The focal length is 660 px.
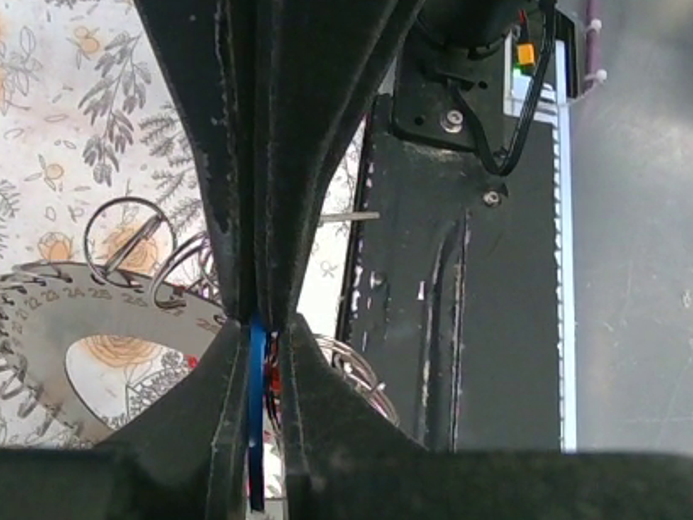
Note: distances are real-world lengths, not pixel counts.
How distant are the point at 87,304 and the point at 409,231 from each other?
241mm

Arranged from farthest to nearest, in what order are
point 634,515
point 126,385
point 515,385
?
point 515,385 > point 126,385 > point 634,515

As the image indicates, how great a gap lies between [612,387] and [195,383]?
0.331 meters

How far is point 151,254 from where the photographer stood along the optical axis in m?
0.343

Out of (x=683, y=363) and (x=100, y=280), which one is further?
(x=683, y=363)

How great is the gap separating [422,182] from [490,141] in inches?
2.07

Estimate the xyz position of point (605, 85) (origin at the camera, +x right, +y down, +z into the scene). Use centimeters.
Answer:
(17.8, -12.1, 47.0)

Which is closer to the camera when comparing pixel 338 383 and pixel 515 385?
pixel 338 383

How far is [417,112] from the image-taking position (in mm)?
410

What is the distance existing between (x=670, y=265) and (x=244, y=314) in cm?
37.2

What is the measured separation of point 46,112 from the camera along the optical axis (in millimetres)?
358

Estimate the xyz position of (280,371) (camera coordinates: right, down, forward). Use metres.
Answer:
(-0.011, 0.018, 0.108)

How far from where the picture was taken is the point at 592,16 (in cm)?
48.5

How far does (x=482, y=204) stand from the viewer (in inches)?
15.85

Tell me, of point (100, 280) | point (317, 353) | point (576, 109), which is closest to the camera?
point (317, 353)

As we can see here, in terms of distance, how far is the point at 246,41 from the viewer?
0.083 m

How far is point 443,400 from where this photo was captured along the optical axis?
35.2 centimetres

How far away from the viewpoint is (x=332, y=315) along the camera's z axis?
356 millimetres

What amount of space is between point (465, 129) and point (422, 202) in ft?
0.192

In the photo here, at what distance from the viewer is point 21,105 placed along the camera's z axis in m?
0.356

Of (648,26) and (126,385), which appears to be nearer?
(126,385)

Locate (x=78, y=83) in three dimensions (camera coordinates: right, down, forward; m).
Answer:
(-0.157, -0.104, 0.371)

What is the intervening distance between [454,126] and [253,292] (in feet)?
1.039
